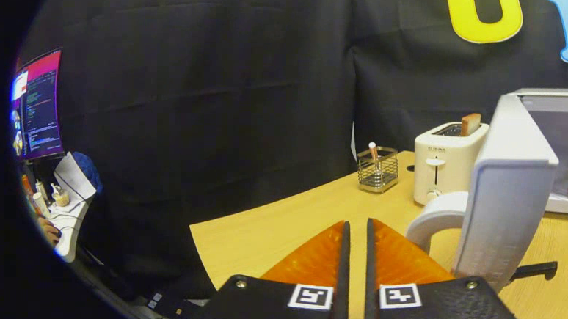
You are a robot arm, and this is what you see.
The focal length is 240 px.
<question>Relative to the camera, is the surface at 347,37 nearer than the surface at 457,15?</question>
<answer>No</answer>
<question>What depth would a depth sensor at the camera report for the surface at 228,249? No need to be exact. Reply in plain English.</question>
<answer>I'd say 43 centimeters.</answer>
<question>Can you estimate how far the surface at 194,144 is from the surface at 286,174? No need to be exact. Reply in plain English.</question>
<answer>It comes to 39 centimeters.</answer>
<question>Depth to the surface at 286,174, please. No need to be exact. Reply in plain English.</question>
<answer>That's 98 centimeters.</answer>
